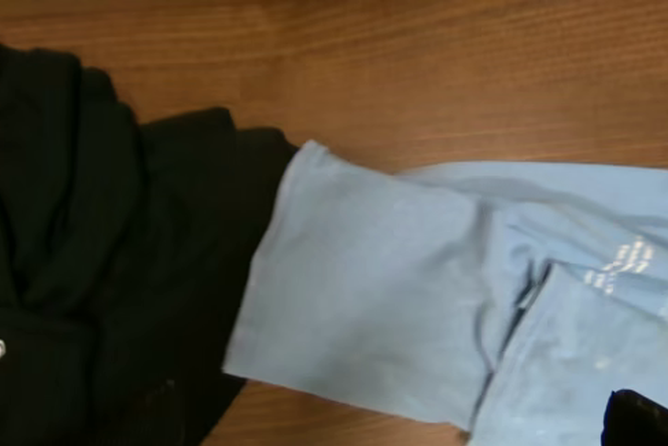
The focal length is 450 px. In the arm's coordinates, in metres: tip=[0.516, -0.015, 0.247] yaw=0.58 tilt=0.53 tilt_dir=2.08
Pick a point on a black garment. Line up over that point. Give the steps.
Black garment: pixel (114, 210)
Spot straight below the gripper: (379, 315)
Offset right in the picture ≈ -0.194 m
Offset up in the picture ≈ 0.076 m
Picture right, in the arm's axes = (cos(yaw), sin(yaw)) = (cos(0.58), sin(0.58)) = (0.836, 0.548)
Picture up, in the arm's axes = (-sin(yaw), cos(yaw)) = (-0.548, 0.836)
Move = offset right * picture right + offset up * picture up = -0.194 * (0.836, 0.548) + 0.076 * (-0.548, 0.836) = (-0.204, -0.043) m
New position = tip + move = (0.516, -0.015) + (-0.204, -0.043) = (0.312, -0.058) m
Distance to move = sqrt((-0.204)^2 + (-0.043)^2) = 0.208 m
Lined up before moving (within 0.02 m)? 0.208 >= 0.02, so no
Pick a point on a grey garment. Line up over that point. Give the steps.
Grey garment: pixel (478, 292)
Spot straight below the gripper: (379, 315)
Offset right in the picture ≈ 0.076 m
Offset up in the picture ≈ 0.018 m
Picture right, in the arm's axes = (cos(yaw), sin(yaw)) = (cos(0.58), sin(0.58)) = (0.836, 0.548)
Picture up, in the arm's axes = (-sin(yaw), cos(yaw)) = (-0.548, 0.836)
Move = offset right * picture right + offset up * picture up = 0.076 * (0.836, 0.548) + 0.018 * (-0.548, 0.836) = (0.054, 0.057) m
New position = tip + move = (0.516, -0.015) + (0.054, 0.057) = (0.570, 0.042) m
Distance to move = sqrt(0.054^2 + 0.057^2) = 0.079 m
Lined up before moving (within 0.02 m)? 0.079 >= 0.02, so no
